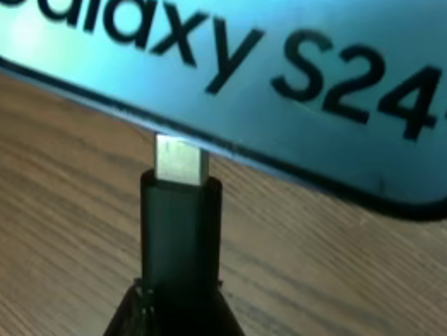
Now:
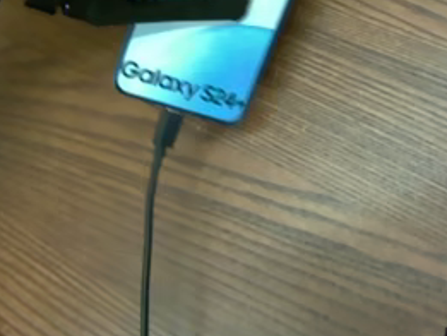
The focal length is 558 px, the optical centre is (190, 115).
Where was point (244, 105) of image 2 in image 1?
moved
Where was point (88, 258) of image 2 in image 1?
[57, 327]
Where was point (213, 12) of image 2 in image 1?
moved
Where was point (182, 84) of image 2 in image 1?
moved
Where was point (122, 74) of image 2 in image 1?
moved
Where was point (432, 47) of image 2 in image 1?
out of view
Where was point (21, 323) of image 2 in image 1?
out of view
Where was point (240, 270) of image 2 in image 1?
out of view
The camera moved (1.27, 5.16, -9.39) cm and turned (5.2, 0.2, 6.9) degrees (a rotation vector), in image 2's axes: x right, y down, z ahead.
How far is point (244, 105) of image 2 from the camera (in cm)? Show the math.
In image 1: it moved, so can't triangulate
Estimated depth ≈ 30.8 cm
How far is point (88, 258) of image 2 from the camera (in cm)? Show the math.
In image 1: (57, 327)
Lens distortion: small
With the camera's turn undone = (57, 327) rotated by (-5.2, -0.2, -6.9) degrees = (80, 403)
Disparity in y = 403 - 258 = 145 px
Pixels from centre = 403 - 115 = 288 px
Depth = (focal length * move down - pixels from centre * move ahead) / disparity = (558 * 5.16 - 288 * (-9.39)) / 145 = (2879.28 - (-2704.32)) / 145 = 5583.6 / 145 = 38.5 cm
